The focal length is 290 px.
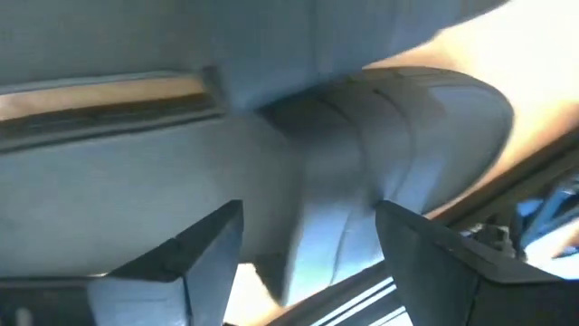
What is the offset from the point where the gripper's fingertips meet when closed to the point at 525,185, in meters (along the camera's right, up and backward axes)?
(0.141, 0.004, -0.074)

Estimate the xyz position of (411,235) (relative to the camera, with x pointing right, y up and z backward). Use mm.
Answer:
(33, -20, -78)

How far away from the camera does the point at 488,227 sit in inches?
7.36

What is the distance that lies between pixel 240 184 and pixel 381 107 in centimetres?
6.1

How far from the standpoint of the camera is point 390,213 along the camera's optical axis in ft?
0.30

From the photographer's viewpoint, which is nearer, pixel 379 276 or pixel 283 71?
pixel 283 71

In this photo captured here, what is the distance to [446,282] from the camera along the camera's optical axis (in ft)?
0.21

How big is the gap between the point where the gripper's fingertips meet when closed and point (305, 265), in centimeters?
2.4

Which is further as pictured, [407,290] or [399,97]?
[399,97]

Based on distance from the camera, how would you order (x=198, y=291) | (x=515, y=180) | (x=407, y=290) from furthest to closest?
(x=515, y=180) → (x=407, y=290) → (x=198, y=291)

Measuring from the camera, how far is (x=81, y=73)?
8.4cm

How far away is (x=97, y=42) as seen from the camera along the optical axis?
0.08 metres

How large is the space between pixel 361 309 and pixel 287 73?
21.3cm

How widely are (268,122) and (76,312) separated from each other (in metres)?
0.07

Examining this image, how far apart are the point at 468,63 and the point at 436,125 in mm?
43

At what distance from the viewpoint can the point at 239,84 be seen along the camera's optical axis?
8.5cm

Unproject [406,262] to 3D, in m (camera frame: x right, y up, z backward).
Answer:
(0.034, -0.028, -0.082)

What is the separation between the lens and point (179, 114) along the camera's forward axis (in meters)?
0.10

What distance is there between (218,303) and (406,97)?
3.60 inches

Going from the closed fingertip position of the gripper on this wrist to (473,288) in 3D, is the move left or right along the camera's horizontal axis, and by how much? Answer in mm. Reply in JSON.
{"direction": "right", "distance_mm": 25}

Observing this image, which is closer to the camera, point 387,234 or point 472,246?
point 472,246

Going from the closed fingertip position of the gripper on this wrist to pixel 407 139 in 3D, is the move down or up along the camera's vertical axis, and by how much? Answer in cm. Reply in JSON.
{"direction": "up", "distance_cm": 2.6}

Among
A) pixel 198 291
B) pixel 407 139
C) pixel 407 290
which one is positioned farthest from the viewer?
pixel 407 139

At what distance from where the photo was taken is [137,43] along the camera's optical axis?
0.08 m

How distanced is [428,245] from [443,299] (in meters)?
0.01

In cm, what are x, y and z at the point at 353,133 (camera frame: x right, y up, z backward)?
(2.1, 0.9, -9.5)

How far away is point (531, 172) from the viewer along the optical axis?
0.18 m
